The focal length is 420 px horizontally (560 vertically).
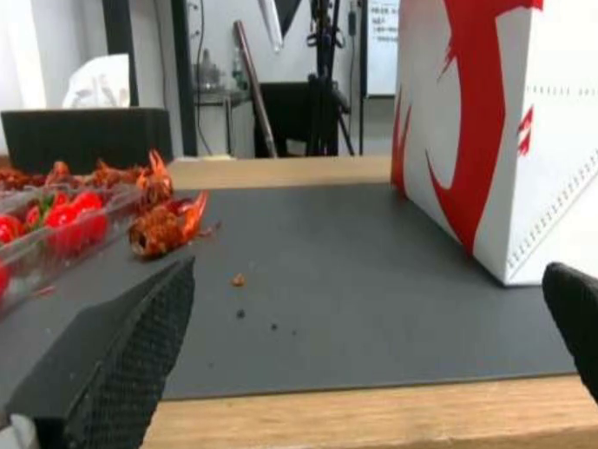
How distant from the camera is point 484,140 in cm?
28.8

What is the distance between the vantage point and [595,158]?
253mm

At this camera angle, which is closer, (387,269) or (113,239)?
(387,269)

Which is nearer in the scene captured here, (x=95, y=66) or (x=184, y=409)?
(x=184, y=409)

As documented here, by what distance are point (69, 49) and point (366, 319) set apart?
879 mm

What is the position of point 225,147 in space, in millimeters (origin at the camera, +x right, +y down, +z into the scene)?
(-326, -257, 1946)

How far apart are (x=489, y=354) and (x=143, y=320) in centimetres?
17.2

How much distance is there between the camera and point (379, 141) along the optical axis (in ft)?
9.178

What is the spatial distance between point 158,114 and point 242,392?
24.74 inches

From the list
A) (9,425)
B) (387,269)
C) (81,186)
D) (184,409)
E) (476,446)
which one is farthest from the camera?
(81,186)

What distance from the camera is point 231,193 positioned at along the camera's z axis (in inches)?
21.64

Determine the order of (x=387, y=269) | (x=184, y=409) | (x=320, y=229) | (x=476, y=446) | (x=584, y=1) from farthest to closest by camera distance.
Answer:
(x=320, y=229) > (x=387, y=269) > (x=584, y=1) > (x=184, y=409) > (x=476, y=446)

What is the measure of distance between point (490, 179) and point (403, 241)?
0.093m

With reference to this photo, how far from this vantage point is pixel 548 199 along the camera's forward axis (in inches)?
10.08

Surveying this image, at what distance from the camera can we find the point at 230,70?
275.9 cm

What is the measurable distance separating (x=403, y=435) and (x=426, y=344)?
63mm

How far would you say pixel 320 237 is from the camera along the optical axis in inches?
14.83

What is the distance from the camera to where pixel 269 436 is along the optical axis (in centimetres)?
16.7

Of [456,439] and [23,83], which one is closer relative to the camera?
[456,439]

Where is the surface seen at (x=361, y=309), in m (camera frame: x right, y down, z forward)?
(0.039, 0.039, 0.253)

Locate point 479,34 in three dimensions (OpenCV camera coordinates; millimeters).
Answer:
(127, -100, 290)

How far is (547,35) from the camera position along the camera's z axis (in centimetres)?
23.9

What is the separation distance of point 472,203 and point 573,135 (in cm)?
7.6
